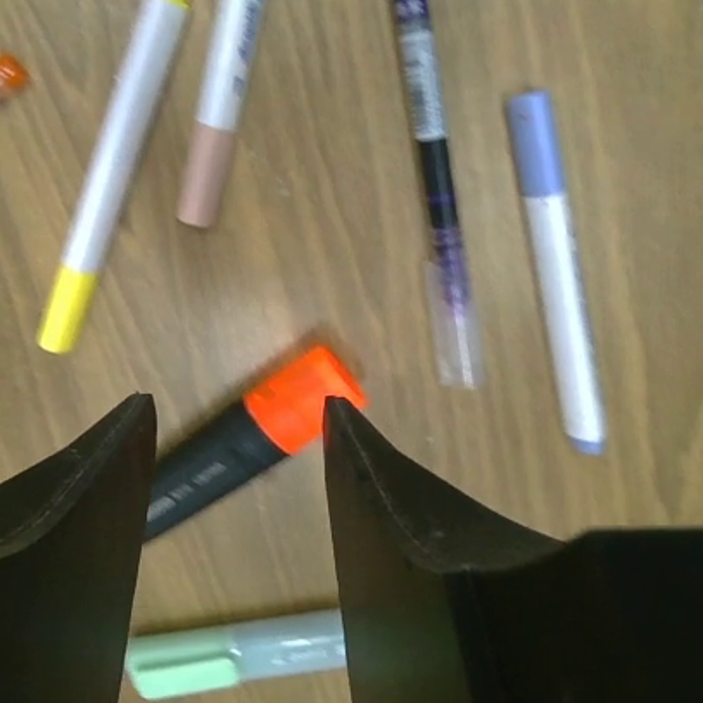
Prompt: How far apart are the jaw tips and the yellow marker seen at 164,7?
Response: About 12.1 cm straight-line.

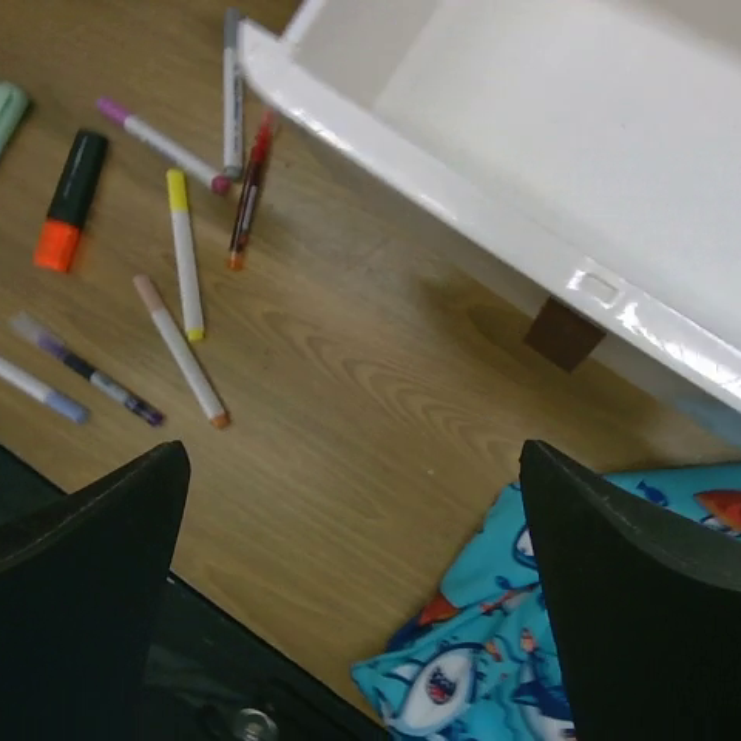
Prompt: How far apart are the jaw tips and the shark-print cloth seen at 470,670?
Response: About 25.2 cm straight-line.

